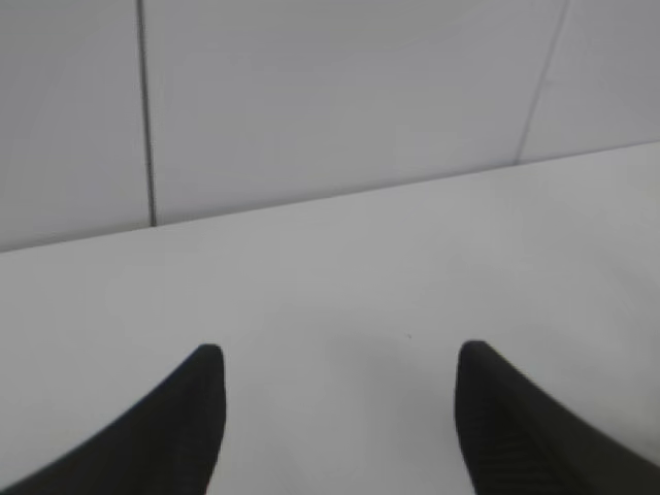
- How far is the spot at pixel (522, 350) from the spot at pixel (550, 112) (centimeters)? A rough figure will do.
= 35
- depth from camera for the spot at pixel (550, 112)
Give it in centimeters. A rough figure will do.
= 58
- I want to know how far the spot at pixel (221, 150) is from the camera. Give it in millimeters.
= 424
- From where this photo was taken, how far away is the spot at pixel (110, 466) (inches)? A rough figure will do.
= 3
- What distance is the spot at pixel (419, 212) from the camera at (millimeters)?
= 476
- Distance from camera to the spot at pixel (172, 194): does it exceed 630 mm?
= No
